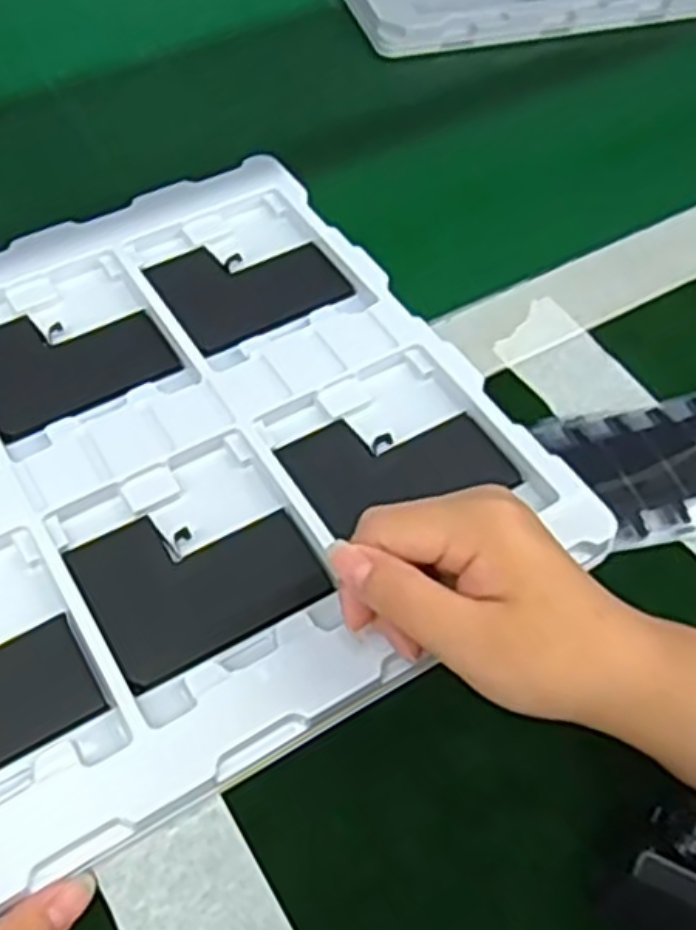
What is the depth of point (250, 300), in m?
0.477
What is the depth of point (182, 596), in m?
0.386
